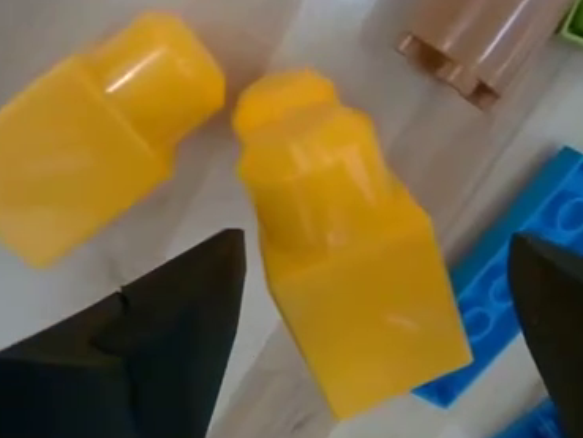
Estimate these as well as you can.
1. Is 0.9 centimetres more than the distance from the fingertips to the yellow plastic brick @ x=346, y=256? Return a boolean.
False
